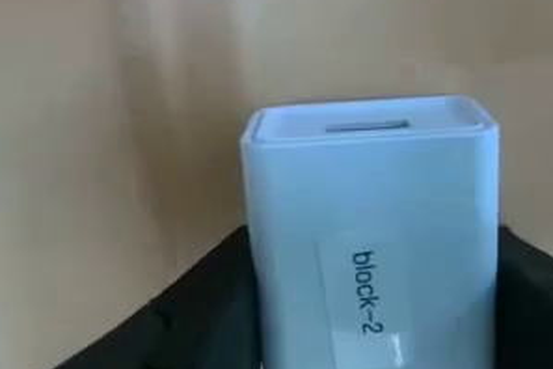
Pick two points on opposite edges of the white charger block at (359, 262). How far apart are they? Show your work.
Actual span ≈ 3.5 cm
Endpoints: (257, 269), (495, 255)
Span in pixels = √((495 - 257)² + (269 - 255)²) = 238 px
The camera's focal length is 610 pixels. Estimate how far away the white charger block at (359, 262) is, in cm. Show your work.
Depth = focal length · actual span / span in pixels = 610 · 3.5 / 238 = 9.0 cm
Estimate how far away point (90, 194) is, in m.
0.118
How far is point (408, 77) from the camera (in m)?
0.108
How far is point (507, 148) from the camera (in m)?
0.111
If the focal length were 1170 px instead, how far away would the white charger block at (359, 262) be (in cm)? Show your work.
Depth = focal length · actual span / span in pixels = 1170 · 3.5 / 238 = 17.2 cm
